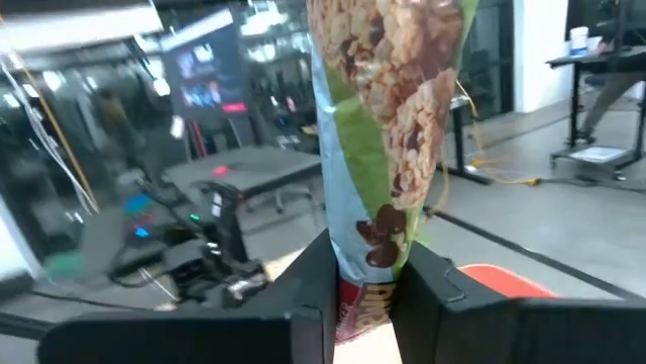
Can you tell how far the surface at (34, 283) is from the camera? Answer in a sentence. Its depth is about 2.9m.
Where along the depth axis is the surface at (73, 100), counting from the camera? Tell me briefly. Roughly 2.8m from the viewpoint.
What's the length of the vector from the surface at (205, 70) to the bar seen at (389, 120)? Tell me briefly. Just about 1.2m.
Let me check the distance from the surface at (13, 94) to the surface at (175, 150). Answer in a sentence. It's about 1.2m.
